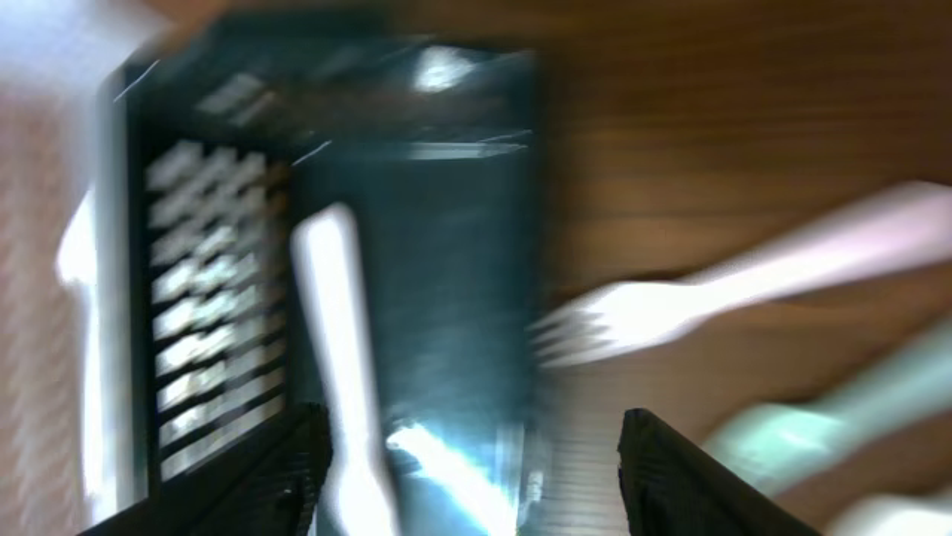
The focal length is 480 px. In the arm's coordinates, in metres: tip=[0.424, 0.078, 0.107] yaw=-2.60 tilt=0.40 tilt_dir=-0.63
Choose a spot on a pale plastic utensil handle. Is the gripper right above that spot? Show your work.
Pale plastic utensil handle: pixel (884, 237)
Going straight down, the gripper lands at: (516, 331)
Gap right in the image: about 0.139 m
Gap up in the image: about 0.041 m
Image right, in the arm's axes = (cos(yaw), sin(yaw)) = (cos(-2.60), sin(-2.60)) = (-0.857, -0.516)
Image up, in the arm's axes = (-sin(yaw), cos(yaw)) = (0.516, -0.857)
Move = gap right * image right + gap up * image up = 0.139 * (-0.857, -0.516) + 0.041 * (0.516, -0.857) = (-0.098, -0.107) m
Goal = tip + move = (0.424, 0.078) + (-0.098, -0.107) = (0.326, -0.029) m
Distance to move = sqrt((-0.098)^2 + (-0.107)^2) = 0.145 m
Lined up (within 0.02 m)? 0.145 >= 0.02, so no
